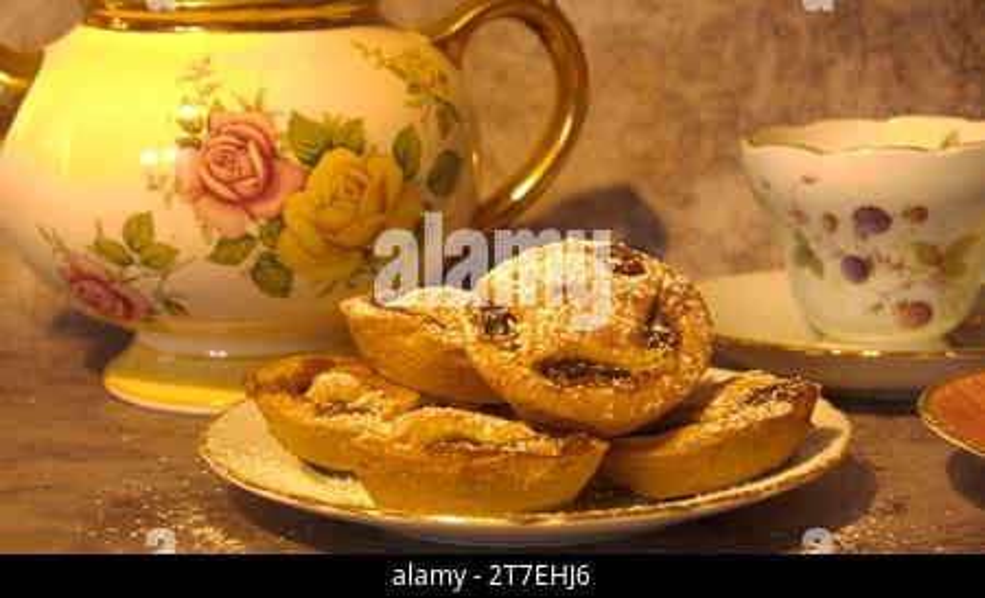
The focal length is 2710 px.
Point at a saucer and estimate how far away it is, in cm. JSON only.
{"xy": [568, 524], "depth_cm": 70.8}
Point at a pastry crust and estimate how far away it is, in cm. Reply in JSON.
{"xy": [473, 465], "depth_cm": 71.1}
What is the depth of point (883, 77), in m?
0.991
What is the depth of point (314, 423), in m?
0.757
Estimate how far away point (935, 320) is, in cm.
88.1
